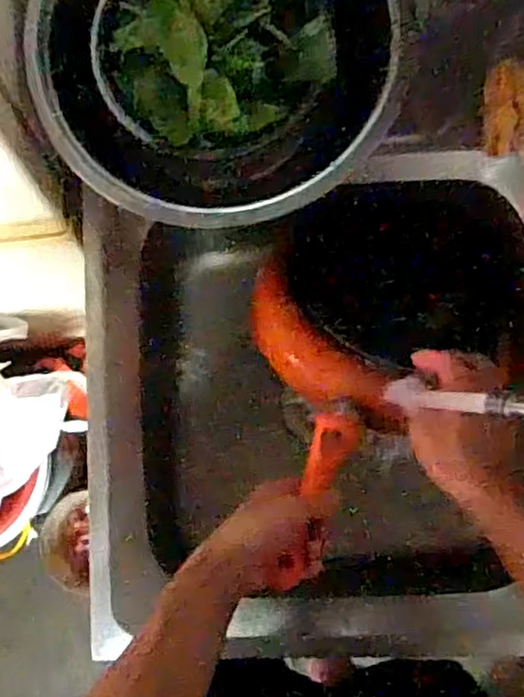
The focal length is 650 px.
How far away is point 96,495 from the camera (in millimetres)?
634

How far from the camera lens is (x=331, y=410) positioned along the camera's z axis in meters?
0.615

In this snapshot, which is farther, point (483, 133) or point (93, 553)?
point (483, 133)

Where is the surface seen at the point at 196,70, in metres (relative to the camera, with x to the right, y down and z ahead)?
(-0.061, -0.247, 0.615)

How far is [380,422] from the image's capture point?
62.0 centimetres

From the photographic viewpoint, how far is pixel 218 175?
0.640 meters

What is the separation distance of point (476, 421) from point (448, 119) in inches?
14.77

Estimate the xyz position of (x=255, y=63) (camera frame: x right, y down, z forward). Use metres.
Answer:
(-0.009, -0.249, 0.613)

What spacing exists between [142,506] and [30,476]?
1.658 ft

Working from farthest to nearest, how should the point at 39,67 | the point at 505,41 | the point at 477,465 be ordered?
the point at 505,41 > the point at 39,67 > the point at 477,465

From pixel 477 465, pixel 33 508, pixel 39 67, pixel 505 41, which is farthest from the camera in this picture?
pixel 33 508

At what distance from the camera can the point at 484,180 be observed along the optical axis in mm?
722

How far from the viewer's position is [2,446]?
1036 mm

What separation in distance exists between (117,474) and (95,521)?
5.2cm

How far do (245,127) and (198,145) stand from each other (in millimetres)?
46

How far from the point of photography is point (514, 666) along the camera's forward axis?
0.550 metres

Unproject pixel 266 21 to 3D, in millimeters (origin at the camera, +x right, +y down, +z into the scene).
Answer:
(1, -291, 627)

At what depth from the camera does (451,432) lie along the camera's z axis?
49.2cm

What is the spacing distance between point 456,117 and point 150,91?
31.4 cm

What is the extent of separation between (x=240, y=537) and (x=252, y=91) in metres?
0.396

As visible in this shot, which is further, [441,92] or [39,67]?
[441,92]

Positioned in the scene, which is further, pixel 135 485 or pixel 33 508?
pixel 33 508

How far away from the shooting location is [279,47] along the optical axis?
62.2 cm
